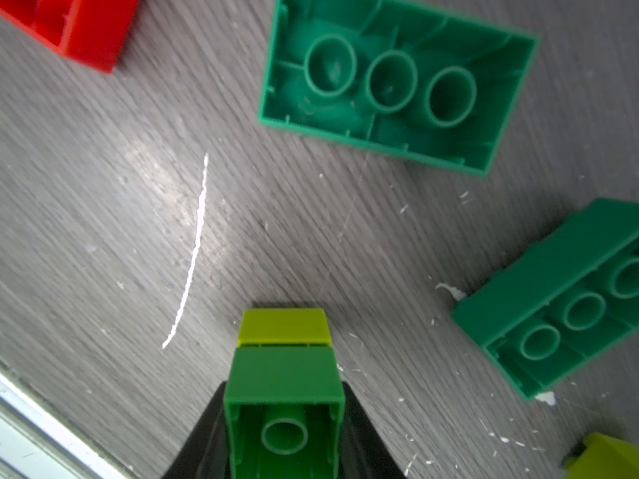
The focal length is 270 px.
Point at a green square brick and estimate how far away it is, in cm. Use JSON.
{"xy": [285, 397], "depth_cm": 7.2}
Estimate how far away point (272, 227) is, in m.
0.100
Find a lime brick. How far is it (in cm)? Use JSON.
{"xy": [283, 327], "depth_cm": 9.5}
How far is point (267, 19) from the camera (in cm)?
8.1
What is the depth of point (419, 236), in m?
0.102
